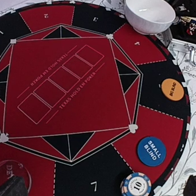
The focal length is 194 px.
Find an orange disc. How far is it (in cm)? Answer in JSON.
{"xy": [172, 90], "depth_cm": 36.0}
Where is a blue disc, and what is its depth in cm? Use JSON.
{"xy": [152, 151], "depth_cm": 28.9}
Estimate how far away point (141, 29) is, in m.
0.393
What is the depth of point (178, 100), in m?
0.350
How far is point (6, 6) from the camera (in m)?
0.410
